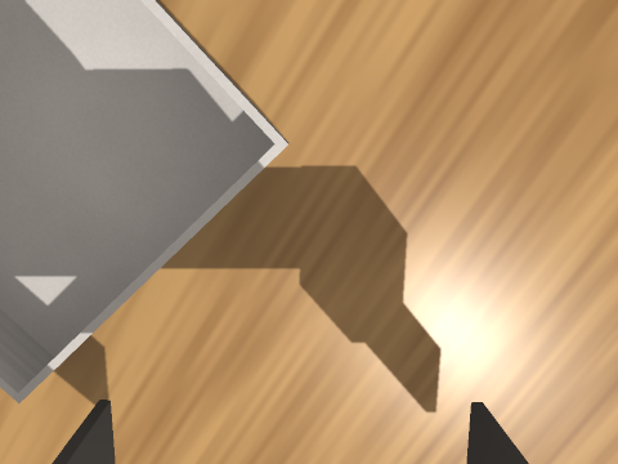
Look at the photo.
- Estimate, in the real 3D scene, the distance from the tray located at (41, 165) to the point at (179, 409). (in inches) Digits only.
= 3.1
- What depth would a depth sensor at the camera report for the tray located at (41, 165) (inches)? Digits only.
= 4.6
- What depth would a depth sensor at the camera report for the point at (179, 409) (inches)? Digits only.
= 5.4
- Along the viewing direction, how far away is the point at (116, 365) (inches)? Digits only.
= 5.2
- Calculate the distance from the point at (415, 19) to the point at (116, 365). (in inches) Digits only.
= 4.9
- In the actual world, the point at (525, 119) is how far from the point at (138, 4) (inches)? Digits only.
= 4.0
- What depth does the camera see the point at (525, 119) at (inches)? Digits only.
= 4.9
